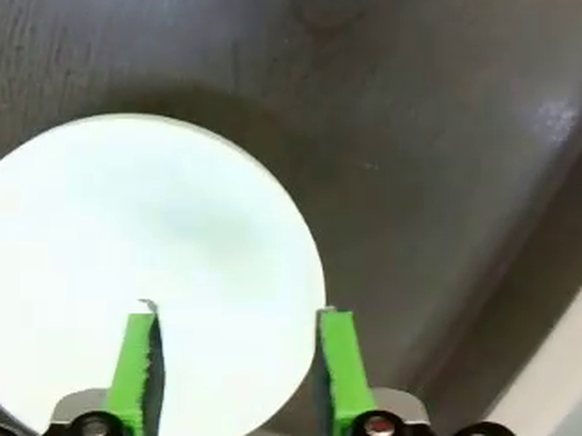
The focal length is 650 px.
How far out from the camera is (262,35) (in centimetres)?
20.5

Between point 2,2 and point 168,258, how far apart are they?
4.03 inches

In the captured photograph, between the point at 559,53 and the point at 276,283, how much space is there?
13.0 cm

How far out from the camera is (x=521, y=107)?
0.224 m

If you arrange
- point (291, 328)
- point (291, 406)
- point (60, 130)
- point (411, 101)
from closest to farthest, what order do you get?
1. point (60, 130)
2. point (291, 328)
3. point (411, 101)
4. point (291, 406)

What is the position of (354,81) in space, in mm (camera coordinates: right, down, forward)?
(21, -45, 215)

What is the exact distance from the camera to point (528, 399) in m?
0.293

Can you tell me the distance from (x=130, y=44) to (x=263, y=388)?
0.118 meters

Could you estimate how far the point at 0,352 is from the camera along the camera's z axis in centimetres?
18.7

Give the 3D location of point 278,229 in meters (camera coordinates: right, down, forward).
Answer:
(-0.003, 0.003, 0.177)

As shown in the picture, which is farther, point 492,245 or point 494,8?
point 492,245

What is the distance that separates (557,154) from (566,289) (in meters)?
0.051

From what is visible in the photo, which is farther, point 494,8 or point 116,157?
point 494,8

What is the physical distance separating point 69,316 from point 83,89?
0.077m

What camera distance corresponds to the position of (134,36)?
0.660ft

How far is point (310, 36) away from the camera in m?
0.206

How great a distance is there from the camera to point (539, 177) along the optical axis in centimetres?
23.8

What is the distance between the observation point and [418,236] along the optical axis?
245 mm

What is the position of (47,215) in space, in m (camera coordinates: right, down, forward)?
(-0.067, 0.000, 0.171)

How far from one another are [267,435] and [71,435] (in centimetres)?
19.1

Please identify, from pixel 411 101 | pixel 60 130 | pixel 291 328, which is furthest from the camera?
pixel 411 101

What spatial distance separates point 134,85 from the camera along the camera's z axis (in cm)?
20.9

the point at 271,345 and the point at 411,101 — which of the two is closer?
the point at 271,345
